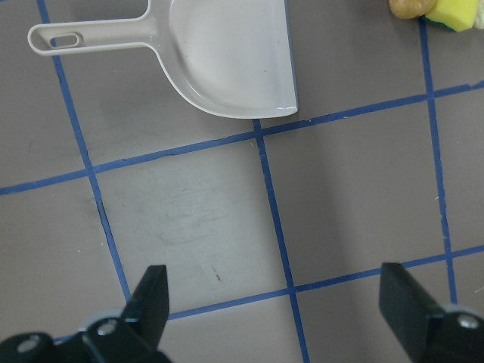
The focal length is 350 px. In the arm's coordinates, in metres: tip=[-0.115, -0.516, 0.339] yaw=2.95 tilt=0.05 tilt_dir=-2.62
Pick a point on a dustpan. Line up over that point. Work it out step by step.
Dustpan: pixel (222, 51)
Going straight down, the gripper lands at: (253, 166)
Error right in the picture ≈ -0.037 m
Error up in the picture ≈ 0.154 m
Picture right, in the arm's axes = (cos(yaw), sin(yaw)) = (cos(2.95), sin(2.95)) = (-0.982, 0.190)
Picture up, in the arm's axes = (-sin(yaw), cos(yaw)) = (-0.190, -0.982)
Move = error right × picture right + error up × picture up = -0.037 × (-0.982, 0.190) + 0.154 × (-0.190, -0.982) = (0.007, -0.158) m
Target = tip + move = (-0.115, -0.516) + (0.007, -0.158) = (-0.108, -0.674) m
Length of the move = √(0.007² + (-0.158)²) = 0.158 m
Lined up already (within 0.02 m)? 0.158 ≥ 0.02, so no
